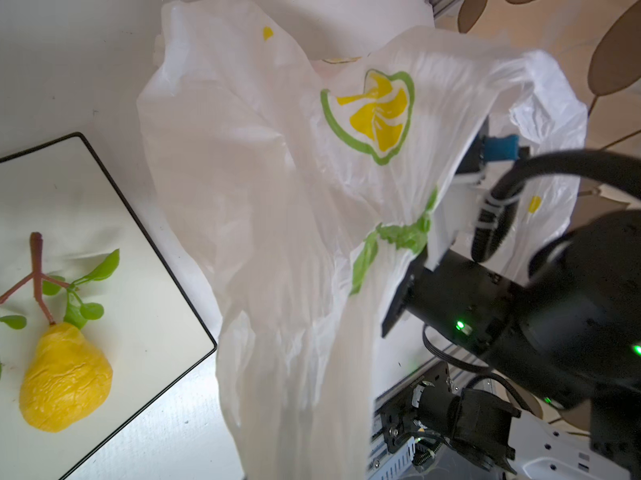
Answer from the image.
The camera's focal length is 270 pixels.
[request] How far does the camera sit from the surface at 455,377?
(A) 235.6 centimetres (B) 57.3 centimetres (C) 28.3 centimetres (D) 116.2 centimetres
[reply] B
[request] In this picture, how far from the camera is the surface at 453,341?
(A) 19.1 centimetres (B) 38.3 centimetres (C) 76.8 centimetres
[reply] A
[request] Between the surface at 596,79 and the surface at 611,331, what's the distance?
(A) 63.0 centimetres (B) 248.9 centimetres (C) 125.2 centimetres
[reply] A
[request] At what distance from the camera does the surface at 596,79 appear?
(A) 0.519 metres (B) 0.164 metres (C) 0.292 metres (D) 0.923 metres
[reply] A
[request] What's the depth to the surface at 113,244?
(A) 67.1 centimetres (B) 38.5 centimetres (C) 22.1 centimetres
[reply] C
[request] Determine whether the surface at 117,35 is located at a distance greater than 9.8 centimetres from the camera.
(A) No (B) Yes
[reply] B
